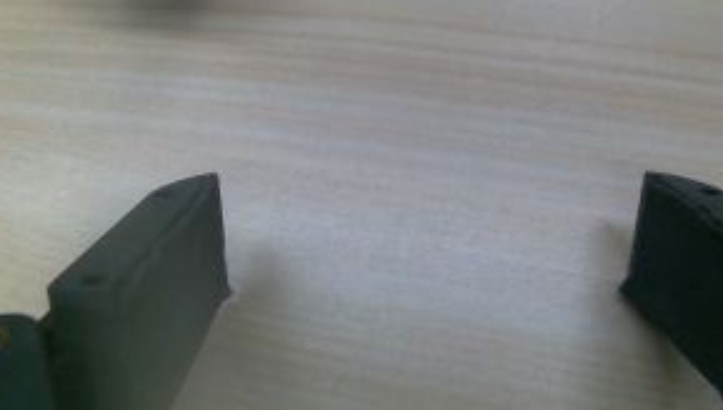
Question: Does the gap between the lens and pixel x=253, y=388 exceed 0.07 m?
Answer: Yes.

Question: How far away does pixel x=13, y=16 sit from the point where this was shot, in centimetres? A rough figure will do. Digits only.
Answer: 14

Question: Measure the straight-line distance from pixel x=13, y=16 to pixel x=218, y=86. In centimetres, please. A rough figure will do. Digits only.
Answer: 6

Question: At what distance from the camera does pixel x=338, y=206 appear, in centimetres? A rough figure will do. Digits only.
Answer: 12

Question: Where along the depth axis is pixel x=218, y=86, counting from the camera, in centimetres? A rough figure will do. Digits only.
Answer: 13

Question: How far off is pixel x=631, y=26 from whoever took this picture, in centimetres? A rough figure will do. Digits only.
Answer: 12

